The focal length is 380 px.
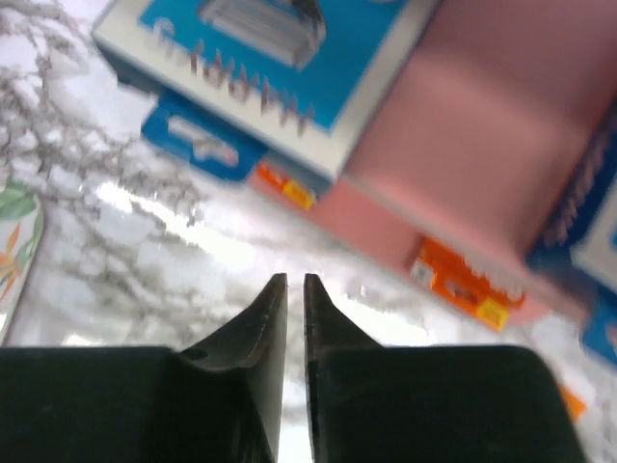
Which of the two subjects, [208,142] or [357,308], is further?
[357,308]

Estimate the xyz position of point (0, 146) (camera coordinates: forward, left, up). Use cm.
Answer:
(36.2, 30.1, 8.5)

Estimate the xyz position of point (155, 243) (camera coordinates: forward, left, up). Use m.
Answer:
(0.363, 0.149, -0.010)

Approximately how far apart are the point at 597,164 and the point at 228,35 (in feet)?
0.58

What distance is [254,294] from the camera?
14.34 inches

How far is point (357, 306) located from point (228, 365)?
0.31m

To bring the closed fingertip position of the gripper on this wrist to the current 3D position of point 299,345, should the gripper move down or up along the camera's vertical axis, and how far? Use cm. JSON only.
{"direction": "down", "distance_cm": 8.7}

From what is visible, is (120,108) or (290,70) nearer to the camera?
(290,70)

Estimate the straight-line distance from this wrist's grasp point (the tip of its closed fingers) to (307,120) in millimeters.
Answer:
65

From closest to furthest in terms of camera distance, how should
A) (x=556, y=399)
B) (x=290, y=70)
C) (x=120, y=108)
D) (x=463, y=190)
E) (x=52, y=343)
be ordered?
1. (x=556, y=399)
2. (x=290, y=70)
3. (x=463, y=190)
4. (x=52, y=343)
5. (x=120, y=108)

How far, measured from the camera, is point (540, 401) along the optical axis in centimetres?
3.1

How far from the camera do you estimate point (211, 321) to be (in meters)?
0.36

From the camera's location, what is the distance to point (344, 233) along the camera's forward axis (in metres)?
0.35

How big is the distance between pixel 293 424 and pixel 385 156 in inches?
10.89

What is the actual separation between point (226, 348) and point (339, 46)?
5.17 inches

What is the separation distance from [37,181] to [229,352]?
38.5 centimetres

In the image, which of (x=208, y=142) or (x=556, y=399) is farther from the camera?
(x=208, y=142)

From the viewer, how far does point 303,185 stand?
174 millimetres

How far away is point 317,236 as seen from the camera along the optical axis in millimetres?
377

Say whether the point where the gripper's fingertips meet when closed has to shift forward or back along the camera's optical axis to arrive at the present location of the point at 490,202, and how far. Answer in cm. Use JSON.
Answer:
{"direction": "forward", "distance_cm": 4.0}

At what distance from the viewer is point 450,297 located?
0.34 metres

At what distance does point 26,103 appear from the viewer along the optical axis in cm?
37.0

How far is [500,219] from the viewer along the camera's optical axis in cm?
18.8

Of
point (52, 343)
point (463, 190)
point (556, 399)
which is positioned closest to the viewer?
point (556, 399)

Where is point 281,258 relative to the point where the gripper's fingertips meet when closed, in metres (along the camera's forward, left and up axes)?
(0.222, 0.022, -0.004)

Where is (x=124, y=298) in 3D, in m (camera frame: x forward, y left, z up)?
(0.354, 0.175, -0.061)

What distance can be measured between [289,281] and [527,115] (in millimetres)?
243
